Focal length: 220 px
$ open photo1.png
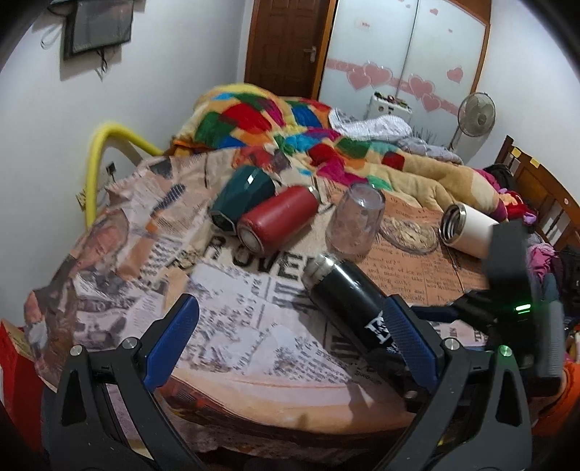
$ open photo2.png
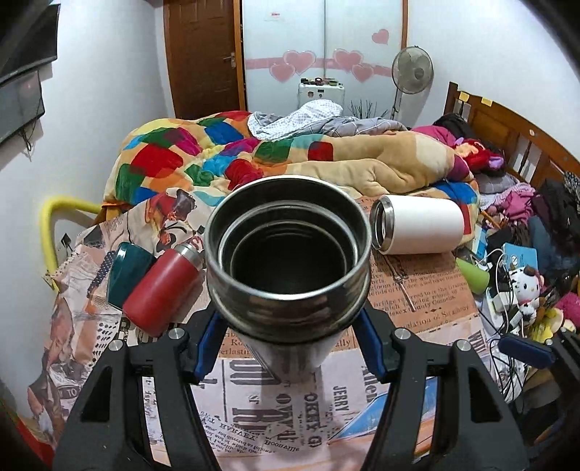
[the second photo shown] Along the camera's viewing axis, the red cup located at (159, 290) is 8.8 in out.
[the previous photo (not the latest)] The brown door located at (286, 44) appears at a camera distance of 73.6 in.
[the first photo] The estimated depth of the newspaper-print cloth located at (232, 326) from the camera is 8.8 in.
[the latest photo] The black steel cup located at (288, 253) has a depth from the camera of 4.7 in.
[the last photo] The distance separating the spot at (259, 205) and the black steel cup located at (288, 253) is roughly 1.3 in.
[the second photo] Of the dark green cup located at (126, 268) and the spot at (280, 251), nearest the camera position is the spot at (280, 251).
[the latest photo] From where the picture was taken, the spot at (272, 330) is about 2.8 in away.
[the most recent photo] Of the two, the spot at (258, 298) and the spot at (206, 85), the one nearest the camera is the spot at (258, 298).
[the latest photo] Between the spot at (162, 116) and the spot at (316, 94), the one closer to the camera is the spot at (316, 94).
